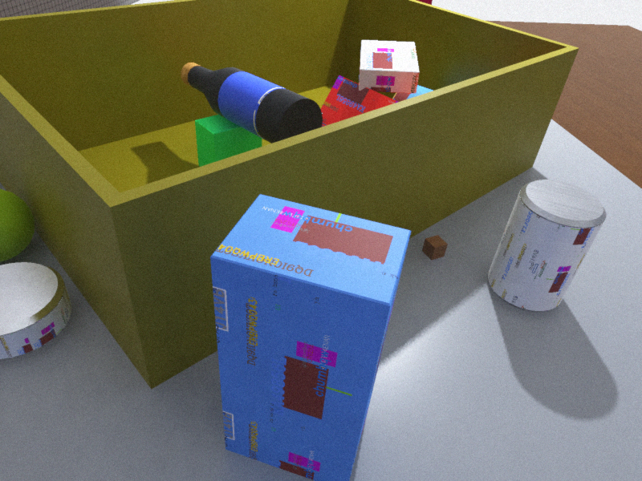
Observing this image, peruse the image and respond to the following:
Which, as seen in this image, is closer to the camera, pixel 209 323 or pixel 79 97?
pixel 209 323

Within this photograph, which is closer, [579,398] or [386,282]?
[386,282]

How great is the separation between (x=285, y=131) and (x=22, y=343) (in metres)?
0.301

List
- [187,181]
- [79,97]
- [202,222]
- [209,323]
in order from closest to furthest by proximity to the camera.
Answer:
[187,181]
[202,222]
[209,323]
[79,97]

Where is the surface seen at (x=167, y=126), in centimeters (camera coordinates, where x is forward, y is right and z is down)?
(71.6, -22.5, -16.7)

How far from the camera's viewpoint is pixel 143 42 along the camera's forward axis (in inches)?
24.85

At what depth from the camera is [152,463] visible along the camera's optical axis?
1.089 ft

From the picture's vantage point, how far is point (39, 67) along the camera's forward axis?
0.564 metres

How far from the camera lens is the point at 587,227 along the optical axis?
0.411 meters

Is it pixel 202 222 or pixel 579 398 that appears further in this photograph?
pixel 579 398

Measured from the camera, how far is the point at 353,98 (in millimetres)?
607

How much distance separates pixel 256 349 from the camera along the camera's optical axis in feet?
0.870

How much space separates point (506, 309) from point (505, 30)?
1.322 ft

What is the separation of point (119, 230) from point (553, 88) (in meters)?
0.564

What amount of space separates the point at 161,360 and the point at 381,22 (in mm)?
666

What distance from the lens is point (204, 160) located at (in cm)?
62.0

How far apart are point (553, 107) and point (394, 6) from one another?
0.301 meters

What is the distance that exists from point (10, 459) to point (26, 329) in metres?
0.095

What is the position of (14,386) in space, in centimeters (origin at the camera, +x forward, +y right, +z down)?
(36.9, -23.1, 11.1)

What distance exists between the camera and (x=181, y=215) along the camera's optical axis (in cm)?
31.0

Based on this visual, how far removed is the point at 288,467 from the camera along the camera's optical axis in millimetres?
331

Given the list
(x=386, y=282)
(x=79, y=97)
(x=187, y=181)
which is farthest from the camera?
(x=79, y=97)

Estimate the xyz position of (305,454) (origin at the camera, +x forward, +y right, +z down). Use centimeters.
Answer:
(31.5, -1.0, 13.8)
